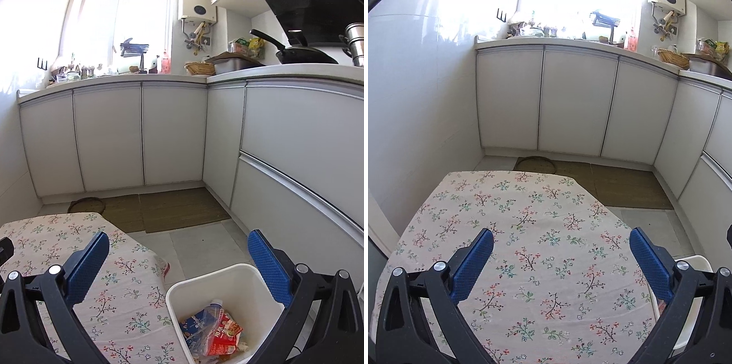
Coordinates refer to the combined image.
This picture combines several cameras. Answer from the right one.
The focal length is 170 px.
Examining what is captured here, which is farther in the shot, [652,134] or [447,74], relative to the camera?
[652,134]

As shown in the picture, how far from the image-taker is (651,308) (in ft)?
0.749

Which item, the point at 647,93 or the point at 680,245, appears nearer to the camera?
the point at 680,245

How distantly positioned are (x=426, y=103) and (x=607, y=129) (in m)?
0.944

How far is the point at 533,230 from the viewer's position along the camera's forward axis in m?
0.389

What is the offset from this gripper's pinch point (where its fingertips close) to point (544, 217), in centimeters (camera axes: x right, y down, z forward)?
(-2.4, 5.2, 28.8)

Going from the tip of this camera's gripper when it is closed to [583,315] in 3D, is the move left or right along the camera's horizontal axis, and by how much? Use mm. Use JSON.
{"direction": "right", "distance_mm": 45}

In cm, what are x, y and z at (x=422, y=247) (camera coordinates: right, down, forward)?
(-30.9, 15.5, 31.0)

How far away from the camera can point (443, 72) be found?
532mm

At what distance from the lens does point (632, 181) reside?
101.0 cm

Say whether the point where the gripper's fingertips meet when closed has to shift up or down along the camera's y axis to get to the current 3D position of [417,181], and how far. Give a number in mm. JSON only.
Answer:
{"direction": "up", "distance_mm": 38}

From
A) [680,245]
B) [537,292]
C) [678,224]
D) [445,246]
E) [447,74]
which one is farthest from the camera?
[678,224]

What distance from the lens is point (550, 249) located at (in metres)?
0.353

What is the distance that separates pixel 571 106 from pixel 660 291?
957 millimetres

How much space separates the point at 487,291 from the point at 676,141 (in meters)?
1.079

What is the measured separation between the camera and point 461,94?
73.5 cm

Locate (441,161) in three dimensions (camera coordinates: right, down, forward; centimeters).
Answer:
(-50.8, -9.5, 68.6)

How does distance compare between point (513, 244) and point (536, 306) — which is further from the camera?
point (513, 244)

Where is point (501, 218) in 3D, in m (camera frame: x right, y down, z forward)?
(-0.118, 0.088, 0.405)

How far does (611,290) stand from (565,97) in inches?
35.27

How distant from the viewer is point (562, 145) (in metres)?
1.043

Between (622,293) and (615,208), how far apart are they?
0.591 m

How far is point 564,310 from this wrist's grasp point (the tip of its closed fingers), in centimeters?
22.4

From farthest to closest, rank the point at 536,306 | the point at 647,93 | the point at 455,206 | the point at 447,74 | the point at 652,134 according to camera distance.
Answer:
the point at 652,134 → the point at 647,93 → the point at 447,74 → the point at 455,206 → the point at 536,306

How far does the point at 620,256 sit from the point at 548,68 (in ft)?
2.932

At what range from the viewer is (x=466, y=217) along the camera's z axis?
1.302 ft

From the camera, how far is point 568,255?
342 millimetres
